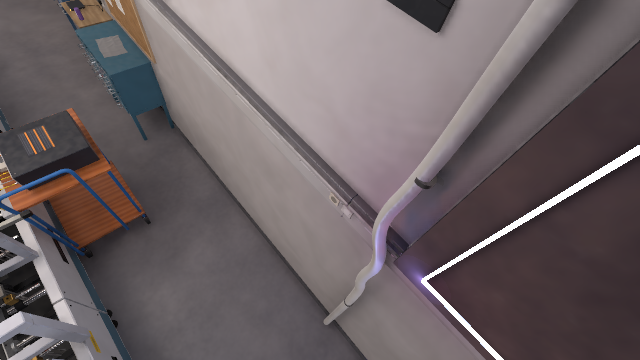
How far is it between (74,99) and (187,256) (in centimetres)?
250.8

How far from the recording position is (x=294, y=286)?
279.8cm

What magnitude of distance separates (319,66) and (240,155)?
135.3 cm

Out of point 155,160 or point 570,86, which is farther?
point 155,160

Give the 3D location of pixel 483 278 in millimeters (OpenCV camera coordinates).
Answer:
(418, 252, 770)

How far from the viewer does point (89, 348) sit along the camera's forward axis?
1.752 m

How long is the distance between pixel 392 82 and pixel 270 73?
654mm

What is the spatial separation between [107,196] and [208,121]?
1284mm

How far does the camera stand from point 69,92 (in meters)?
3.640

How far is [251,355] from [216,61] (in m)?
2.233

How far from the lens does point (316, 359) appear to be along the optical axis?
250.8 cm

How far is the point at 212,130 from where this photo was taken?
2458mm

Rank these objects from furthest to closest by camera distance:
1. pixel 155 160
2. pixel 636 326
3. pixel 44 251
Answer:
pixel 155 160
pixel 44 251
pixel 636 326

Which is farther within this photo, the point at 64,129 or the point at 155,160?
the point at 155,160

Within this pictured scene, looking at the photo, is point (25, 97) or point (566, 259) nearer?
point (566, 259)

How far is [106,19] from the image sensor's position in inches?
122.33

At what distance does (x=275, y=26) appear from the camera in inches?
43.45

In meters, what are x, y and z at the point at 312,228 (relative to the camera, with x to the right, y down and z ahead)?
(-0.047, 0.303, 1.883)

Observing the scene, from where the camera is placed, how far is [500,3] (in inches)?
21.82

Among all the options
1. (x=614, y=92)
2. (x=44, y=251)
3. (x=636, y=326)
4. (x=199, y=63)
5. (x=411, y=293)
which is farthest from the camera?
(x=44, y=251)

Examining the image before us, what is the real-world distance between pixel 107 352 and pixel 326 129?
2.046 meters

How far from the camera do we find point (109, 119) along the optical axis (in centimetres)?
351.1

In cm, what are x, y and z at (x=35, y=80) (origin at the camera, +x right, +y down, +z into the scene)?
(-346.1, -121.0, 366.5)
